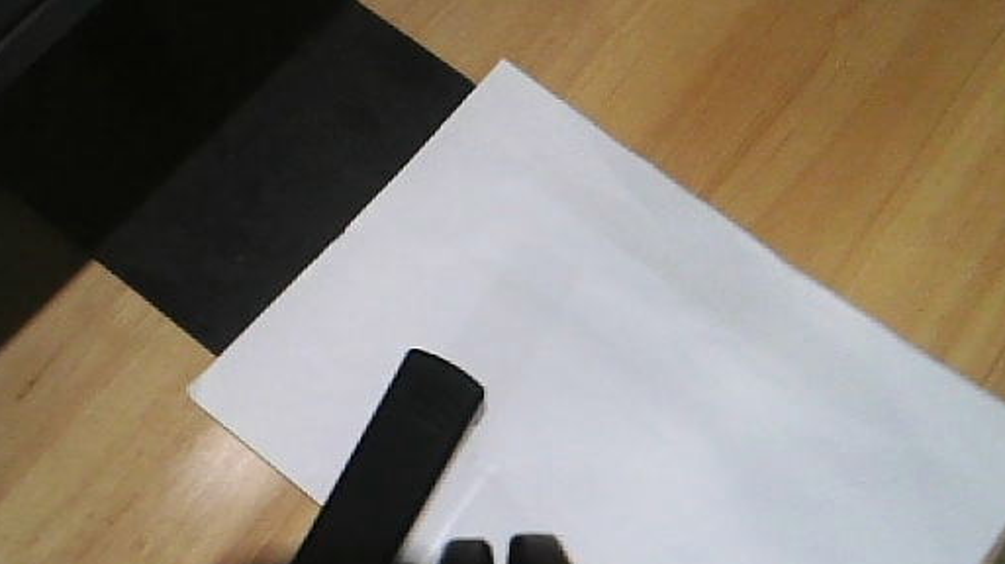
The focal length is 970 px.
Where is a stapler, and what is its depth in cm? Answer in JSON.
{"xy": [361, 541], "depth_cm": 34.0}
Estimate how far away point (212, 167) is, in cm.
45.1
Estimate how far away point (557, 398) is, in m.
0.423
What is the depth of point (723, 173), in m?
0.456
